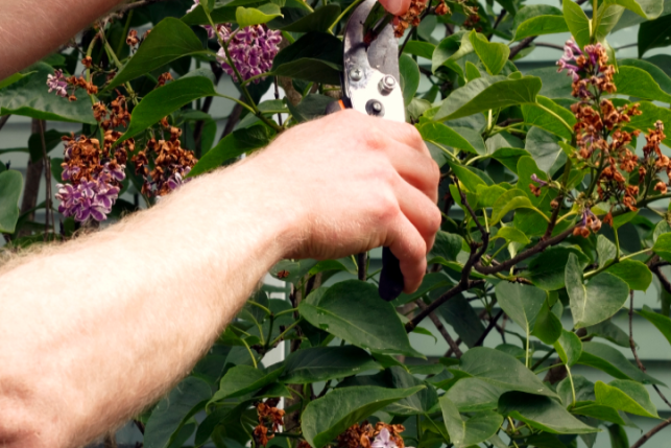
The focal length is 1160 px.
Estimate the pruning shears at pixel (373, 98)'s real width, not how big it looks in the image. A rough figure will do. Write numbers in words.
Five centimetres
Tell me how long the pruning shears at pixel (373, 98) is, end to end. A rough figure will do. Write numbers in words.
Twenty centimetres
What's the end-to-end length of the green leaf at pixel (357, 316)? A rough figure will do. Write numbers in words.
Nine centimetres
